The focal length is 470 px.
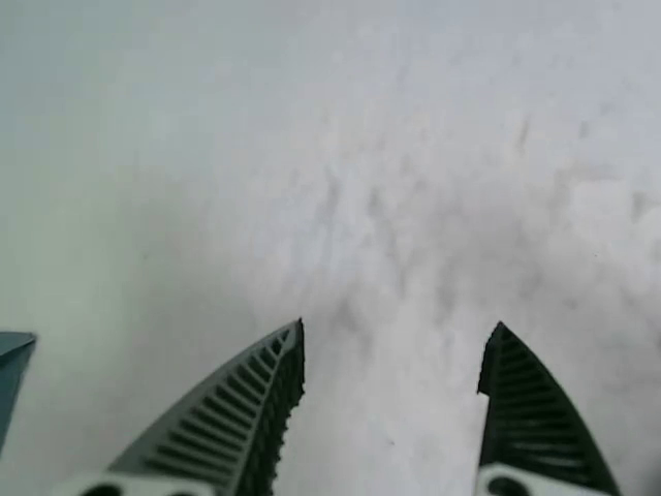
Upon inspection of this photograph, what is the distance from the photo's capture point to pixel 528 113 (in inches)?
7.67

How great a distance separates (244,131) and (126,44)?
0.085 metres

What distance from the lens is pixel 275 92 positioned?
21.7cm

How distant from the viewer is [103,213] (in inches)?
8.20

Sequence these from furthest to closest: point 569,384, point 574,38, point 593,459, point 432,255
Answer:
point 574,38, point 432,255, point 569,384, point 593,459

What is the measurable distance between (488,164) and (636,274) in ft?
0.215

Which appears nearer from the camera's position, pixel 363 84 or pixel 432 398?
pixel 432 398

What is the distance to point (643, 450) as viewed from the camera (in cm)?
14.9

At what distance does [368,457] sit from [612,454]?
0.257ft

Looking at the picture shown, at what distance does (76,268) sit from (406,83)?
164 mm

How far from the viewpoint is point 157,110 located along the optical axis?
0.732 ft

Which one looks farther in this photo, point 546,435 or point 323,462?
point 323,462

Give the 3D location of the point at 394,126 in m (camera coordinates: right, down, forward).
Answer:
(0.032, -0.050, 0.202)

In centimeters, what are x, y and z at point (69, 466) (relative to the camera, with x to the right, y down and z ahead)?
(-9.2, 8.2, 17.3)

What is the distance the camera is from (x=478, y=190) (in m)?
0.186

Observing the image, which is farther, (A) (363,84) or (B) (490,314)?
(A) (363,84)

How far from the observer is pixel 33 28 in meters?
0.252

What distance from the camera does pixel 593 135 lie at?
18.7 centimetres

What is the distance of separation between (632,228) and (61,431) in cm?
22.5

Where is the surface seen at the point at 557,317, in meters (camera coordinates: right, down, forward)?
(0.083, 0.026, 0.166)

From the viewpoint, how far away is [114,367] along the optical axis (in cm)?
18.3

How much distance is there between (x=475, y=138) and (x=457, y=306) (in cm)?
7.1

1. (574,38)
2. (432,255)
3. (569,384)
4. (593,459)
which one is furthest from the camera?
(574,38)
